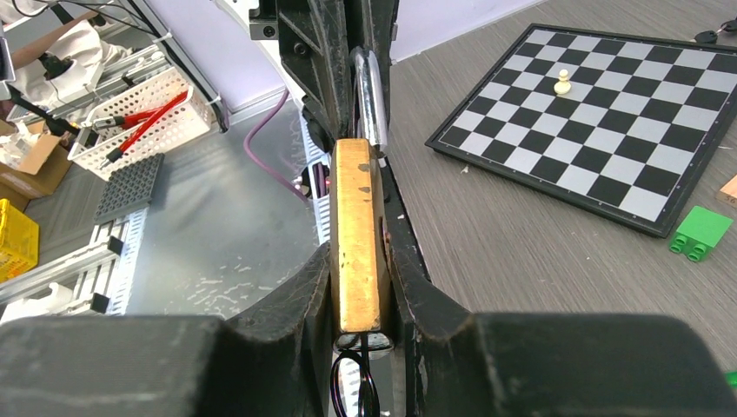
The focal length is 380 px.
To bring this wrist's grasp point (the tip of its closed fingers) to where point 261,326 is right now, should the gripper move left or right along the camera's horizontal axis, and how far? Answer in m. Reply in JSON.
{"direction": "left", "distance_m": 0.017}

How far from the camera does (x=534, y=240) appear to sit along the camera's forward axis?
445mm

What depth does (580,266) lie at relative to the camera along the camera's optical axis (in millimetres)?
411

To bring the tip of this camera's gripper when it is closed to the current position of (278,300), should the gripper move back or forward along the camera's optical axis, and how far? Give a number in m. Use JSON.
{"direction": "back", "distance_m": 0.061}

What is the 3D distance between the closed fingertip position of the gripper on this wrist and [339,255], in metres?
0.06

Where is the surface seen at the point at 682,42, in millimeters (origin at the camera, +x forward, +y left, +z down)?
(520, -436, -234)

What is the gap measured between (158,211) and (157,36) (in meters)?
0.32

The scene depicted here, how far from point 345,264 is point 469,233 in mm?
414

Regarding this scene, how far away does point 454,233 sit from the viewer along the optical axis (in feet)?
1.59

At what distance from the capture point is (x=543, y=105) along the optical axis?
20.93 inches

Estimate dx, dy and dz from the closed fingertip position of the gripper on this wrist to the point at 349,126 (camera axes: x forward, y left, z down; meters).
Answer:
(-0.006, 0.005, -0.049)

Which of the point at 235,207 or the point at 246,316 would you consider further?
the point at 235,207

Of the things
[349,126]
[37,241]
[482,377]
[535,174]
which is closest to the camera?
[482,377]

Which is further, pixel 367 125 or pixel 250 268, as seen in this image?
pixel 250 268

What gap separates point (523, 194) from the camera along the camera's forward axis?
48.4 cm

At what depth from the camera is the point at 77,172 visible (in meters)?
2.66

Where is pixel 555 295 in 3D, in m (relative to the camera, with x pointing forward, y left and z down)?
(0.402, -0.199, 0.093)

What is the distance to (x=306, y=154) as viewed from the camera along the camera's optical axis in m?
0.66

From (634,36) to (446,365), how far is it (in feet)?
2.26

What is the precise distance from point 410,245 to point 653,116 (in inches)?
13.54

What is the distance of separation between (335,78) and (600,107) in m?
0.49

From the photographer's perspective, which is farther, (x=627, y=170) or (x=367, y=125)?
(x=627, y=170)

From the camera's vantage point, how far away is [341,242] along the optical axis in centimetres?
8.7

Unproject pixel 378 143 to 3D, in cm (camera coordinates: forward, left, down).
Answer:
(10.6, -0.2, -1.9)

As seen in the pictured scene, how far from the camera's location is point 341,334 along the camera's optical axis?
8.3 centimetres

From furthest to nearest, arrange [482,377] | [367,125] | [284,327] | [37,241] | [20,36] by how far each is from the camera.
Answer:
[37,241], [20,36], [367,125], [284,327], [482,377]

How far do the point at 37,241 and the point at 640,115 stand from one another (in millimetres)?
2993
